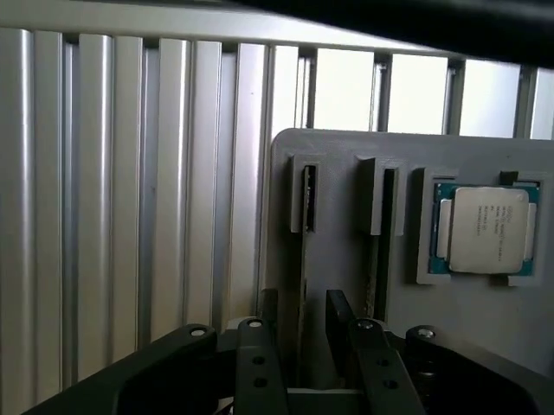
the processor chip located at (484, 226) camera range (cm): 16.5
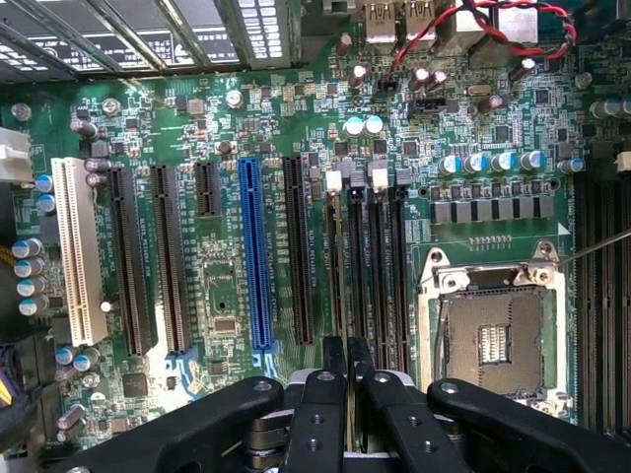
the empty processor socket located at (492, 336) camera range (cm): 19.7
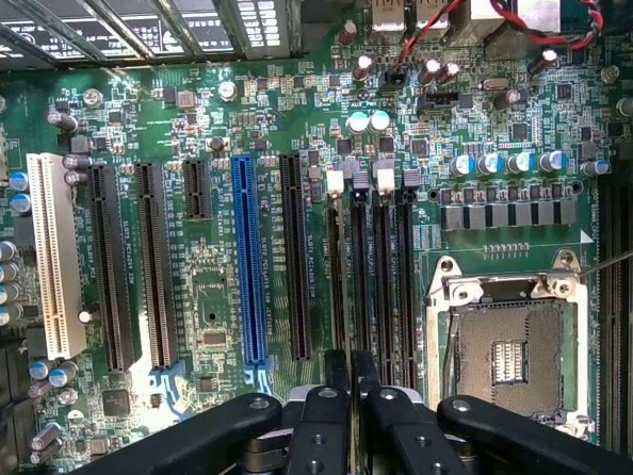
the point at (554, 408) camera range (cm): 19.5
